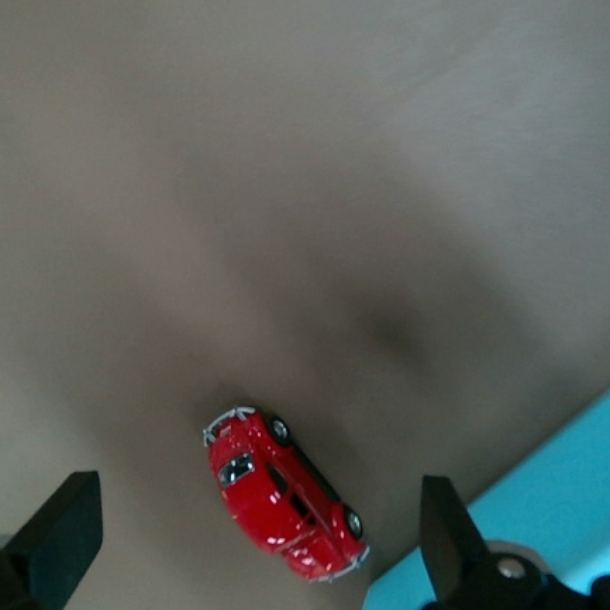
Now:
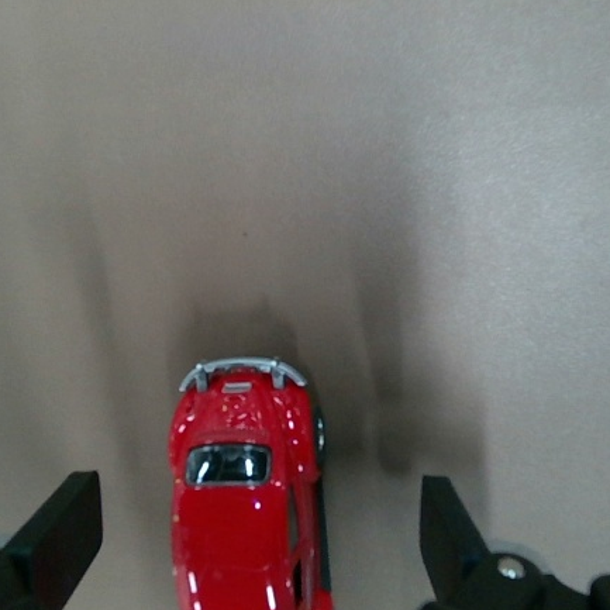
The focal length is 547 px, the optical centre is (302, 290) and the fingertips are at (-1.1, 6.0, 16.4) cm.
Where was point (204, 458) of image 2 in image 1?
[230, 470]
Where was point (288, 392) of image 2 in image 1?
[248, 419]
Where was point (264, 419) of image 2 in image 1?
[242, 439]
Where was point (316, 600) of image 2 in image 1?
[326, 507]
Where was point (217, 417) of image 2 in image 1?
[220, 450]
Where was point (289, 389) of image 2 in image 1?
[248, 417]
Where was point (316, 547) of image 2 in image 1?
[305, 480]
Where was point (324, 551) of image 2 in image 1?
[319, 476]
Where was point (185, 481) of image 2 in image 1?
[225, 483]
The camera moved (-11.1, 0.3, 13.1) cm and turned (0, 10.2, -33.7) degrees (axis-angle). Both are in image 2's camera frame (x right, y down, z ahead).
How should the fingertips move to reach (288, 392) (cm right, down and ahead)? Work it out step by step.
Match in image 1: (248, 419)
Lens distortion: small
With the camera's turn undone = (248, 419) rotated by (0, -10.2, 33.7) degrees = (86, 342)
Parallax in x = 86 - 288 = -202 px
Pixels from centre = 86 - 302 = -216 px
Depth = (focal length · move right - pixels from centre · move ahead) / parallax = (547 · (-11.1) - (-216) · 13.1) / (-202) = (-6071.7 - (-2829.6)) / (-202) = -3242.1 / (-202) = 16.1 cm
Right of the camera = (x - centre x) · depth / focal length = (288 - 302) · 16.1 / 547 = -0.4 cm
Down from the camera = (y - centre y) · depth / focal length = (392 - 290) · 16.1 / 547 = 3.0 cm
From the fingertips = (right, down, depth) - fingertips = (-0.4, 3.0, 16.1) - (-1.1, 6.0, 16.4) = (0.7, -3.0, -0.3) cm
Between the fingers? no
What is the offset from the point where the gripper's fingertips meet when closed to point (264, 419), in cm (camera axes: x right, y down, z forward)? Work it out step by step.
Match in image 1: (242, 439)
Lens distortion: small
With the camera's turn undone = (242, 439) rotated by (0, -10.2, 33.7) degrees = (68, 356)
Parallax in x = 68 - 264 = -196 px
Pixels from centre = 68 - 302 = -234 px
Depth = (focal length · move right - pixels from centre · move ahead) / parallax = (547 · (-11.1) - (-234) · 13.1) / (-196) = (-6071.7 - (-3065.4)) / (-196) = -3006.3 / (-196) = 15.3 cm
Right of the camera = (x - centre x) · depth / focal length = (264 - 302) · 15.3 / 547 = -1.1 cm
Down from the camera = (y - centre y) · depth / focal length = (419 - 290) · 15.3 / 547 = 3.6 cm
From the fingertips = (right, down, depth) - fingertips = (-1.1, 3.6, 15.3) - (-1.1, 6.0, 16.4) = (0.0, -2.4, -1.1) cm
Between the fingers? no
